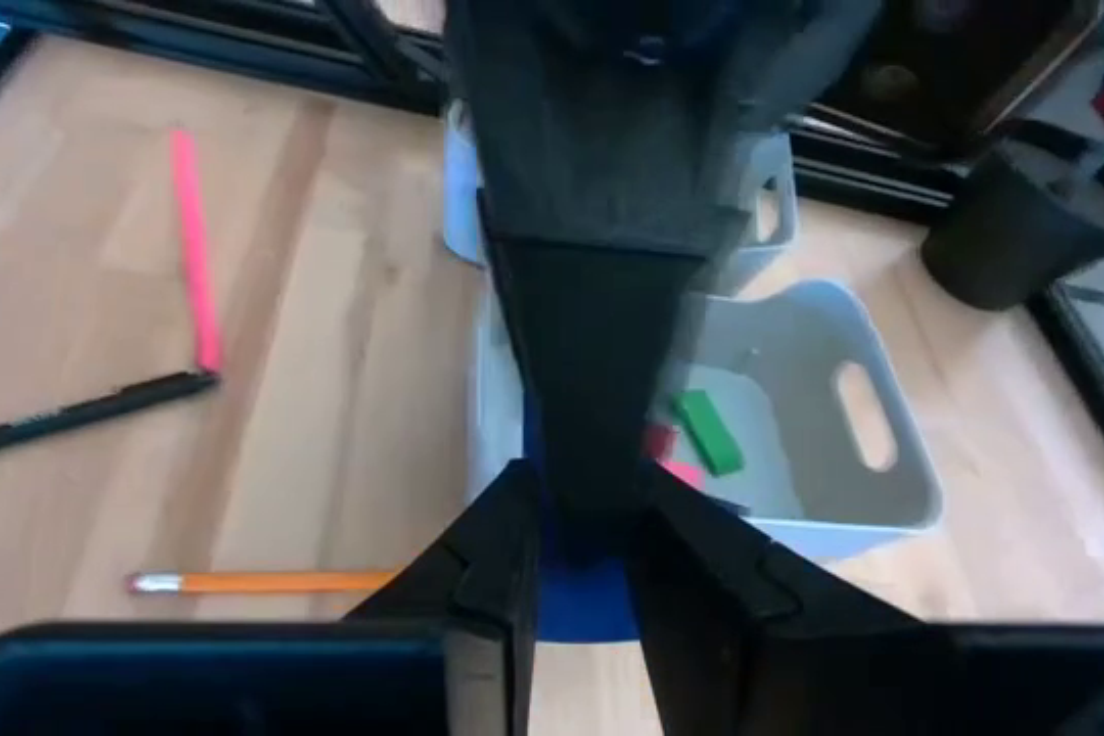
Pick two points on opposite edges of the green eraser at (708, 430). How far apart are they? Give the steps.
Actual size: about 4.8 cm
Edge pixels: (689, 392), (729, 472)
Apparent size = sqrt((729 - 689)^2 + (472 - 392)^2) = 89 px
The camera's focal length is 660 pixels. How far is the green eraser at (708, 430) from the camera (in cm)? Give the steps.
Distance = focal length * actual size / apparent size = 660 * 4.8 / 89 = 35.6 cm
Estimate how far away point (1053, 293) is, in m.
0.490
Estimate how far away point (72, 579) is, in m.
0.249
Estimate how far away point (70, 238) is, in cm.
33.4
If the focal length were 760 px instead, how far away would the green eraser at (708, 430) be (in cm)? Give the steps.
Distance = focal length * actual size / apparent size = 760 * 4.8 / 89 = 41.0 cm
